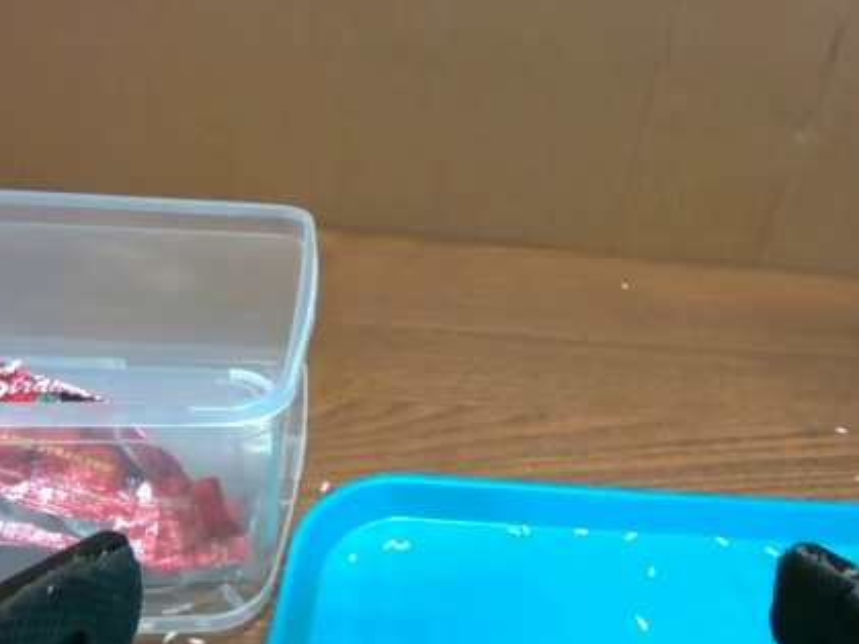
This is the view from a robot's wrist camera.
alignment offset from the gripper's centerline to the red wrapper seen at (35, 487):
Left by 14.1 cm; down by 7.0 cm
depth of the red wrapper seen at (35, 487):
22.0 cm
